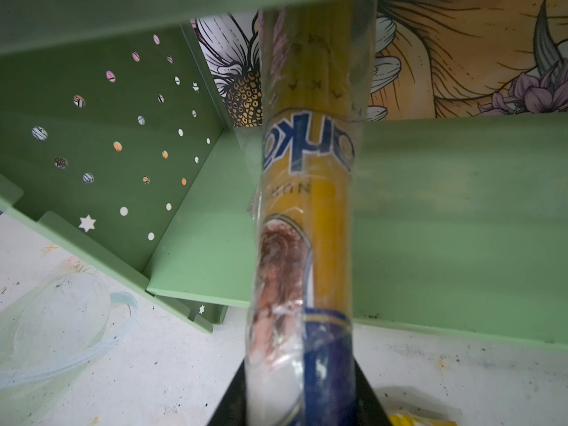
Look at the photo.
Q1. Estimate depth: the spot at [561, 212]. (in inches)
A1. 5.9 inches, roughly.

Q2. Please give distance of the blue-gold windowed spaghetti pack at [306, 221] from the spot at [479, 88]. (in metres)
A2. 0.311 metres or so.

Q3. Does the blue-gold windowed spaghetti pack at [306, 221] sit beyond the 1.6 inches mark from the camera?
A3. yes

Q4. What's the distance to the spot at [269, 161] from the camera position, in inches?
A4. Around 3.4 inches.

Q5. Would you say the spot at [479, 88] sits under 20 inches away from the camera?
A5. yes

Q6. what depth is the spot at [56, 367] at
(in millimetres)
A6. It's roughly 296 millimetres from the lens.

